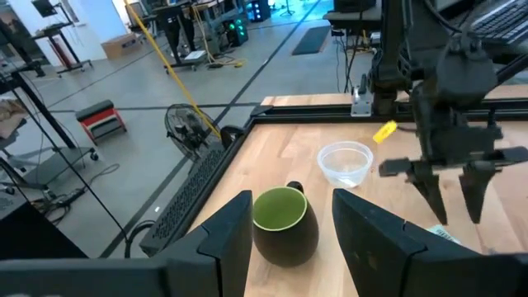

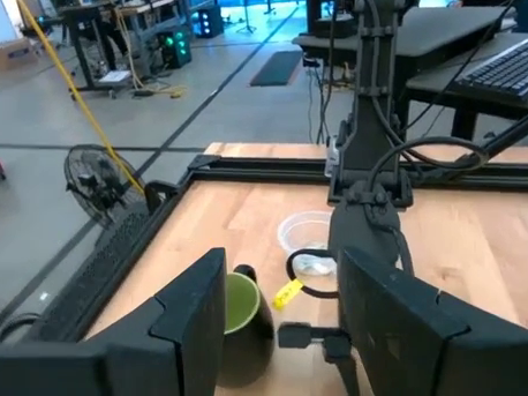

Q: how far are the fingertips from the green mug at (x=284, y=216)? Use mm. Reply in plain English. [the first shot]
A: Straight-line range from the fingertips to the green mug at (x=284, y=216): 319 mm.
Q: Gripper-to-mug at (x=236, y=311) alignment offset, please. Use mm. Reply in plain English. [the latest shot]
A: Before approaching the mug at (x=236, y=311), the arm must first move 20 mm left and 209 mm down.
